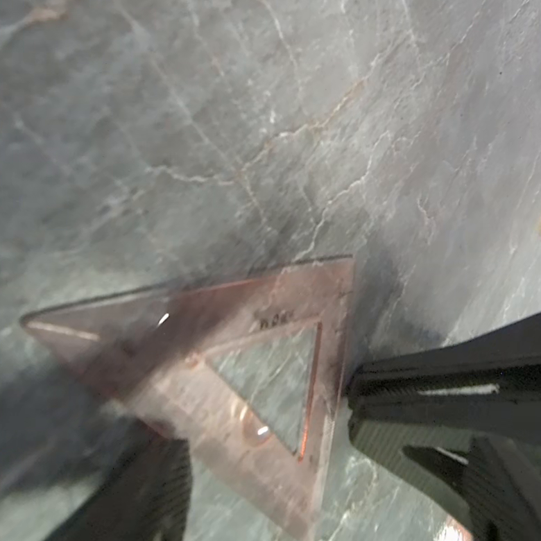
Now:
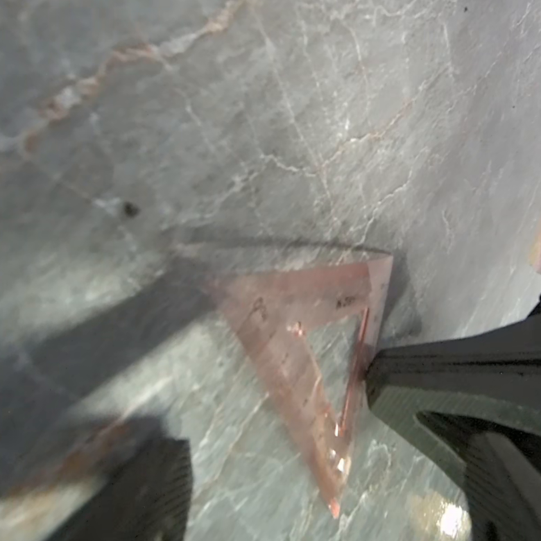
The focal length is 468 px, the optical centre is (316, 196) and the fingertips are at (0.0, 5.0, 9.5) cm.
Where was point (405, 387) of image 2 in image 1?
[385, 421]
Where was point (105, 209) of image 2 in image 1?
out of view
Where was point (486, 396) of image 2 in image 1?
[474, 429]
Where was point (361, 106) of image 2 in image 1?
[291, 93]
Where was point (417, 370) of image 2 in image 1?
[397, 402]
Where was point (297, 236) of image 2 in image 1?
[216, 257]
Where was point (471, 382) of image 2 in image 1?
[458, 414]
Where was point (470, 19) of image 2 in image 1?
out of view
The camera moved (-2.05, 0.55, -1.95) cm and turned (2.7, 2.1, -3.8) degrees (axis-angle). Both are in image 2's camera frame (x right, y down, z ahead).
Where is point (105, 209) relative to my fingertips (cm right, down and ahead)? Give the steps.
Match in image 1: out of view, so can't triangulate
Depth by eye ≈ 7.5 cm
Right of the camera = (x − centre x) × depth / focal length = (105 − 316) × 7.5 / 468 = -3.4 cm
Down from the camera = (y − centre y) × depth / focal length = (209 − 196) × 7.5 / 468 = 0.2 cm
From the fingertips = (right, down, depth) − fingertips = (-3.4, 0.2, 7.5) − (0.0, 5.0, 9.5) = (-3.4, -4.8, -2.0) cm
Is that point where the fingertips would close? no
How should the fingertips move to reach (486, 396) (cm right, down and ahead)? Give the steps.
Match in image 1: (474, 429)
Lens distortion: small
Corrected for the turn = (474, 429) rotated by (-2.7, -2.1, 3.8) degrees = (442, 464)
Disparity in y = 464 − 396 = 68 px
Pixels from centre = 464 − 196 = 268 px
Depth = (focal length × move down − pixels from centre × move ahead) / disparity = (468 × 0.55 − 268 × (-1.95)) / 68 = (257.4 − (-522.6)) / 68 = 780 / 68 = 11.5 cm
Right of the camera ≈ 4.2 cm
Down from the camera ≈ 4.6 cm
From the fingertips = (right, down, depth) − fingertips = (4.2, 4.6, 11.5) − (0.0, 5.0, 9.5) = (4.2, -0.4, 2.0) cm
Is that point where the fingertips would close? no
